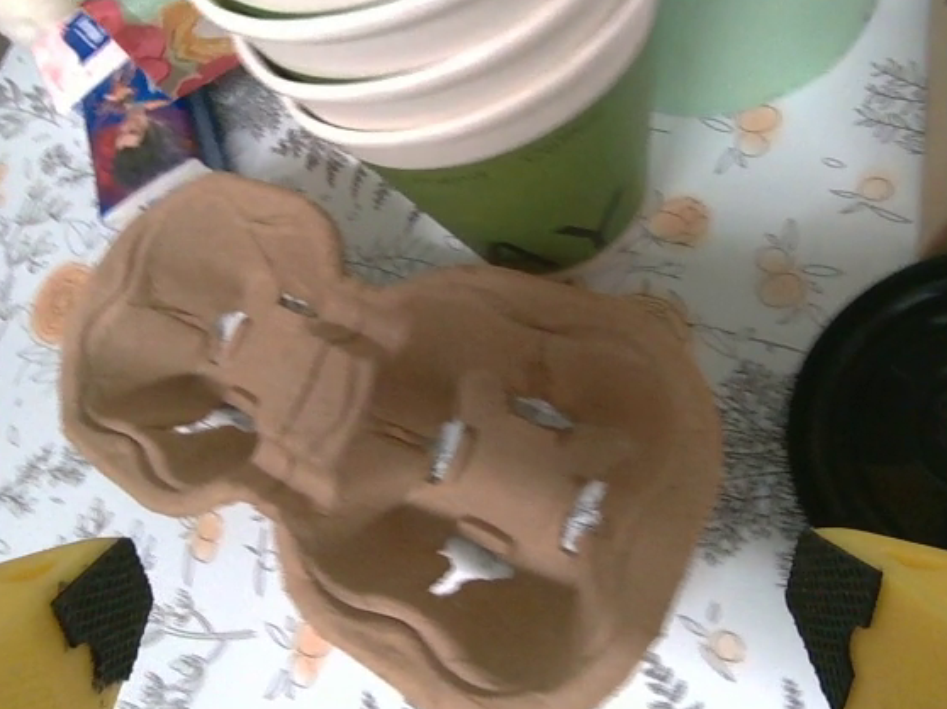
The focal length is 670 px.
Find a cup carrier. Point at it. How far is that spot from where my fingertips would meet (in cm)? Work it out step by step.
Where the fingertips would meet: pixel (469, 565), depth ≈ 9.3 cm
Cup carrier: pixel (406, 450), depth ≈ 20.2 cm
Forward = object depth − fingertip depth = 20.2 − 9.3 = 10.9 cm
Right of the fingertips ≈ -1.8 cm
Down from the fingertips ≈ 0.6 cm
Distance = √(forward² + right² + down²) = √(10.9² + (-1.8)² + 0.6²) = 11.1 cm
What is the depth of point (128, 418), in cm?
21.9
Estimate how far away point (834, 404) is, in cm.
15.8
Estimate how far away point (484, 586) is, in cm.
18.9
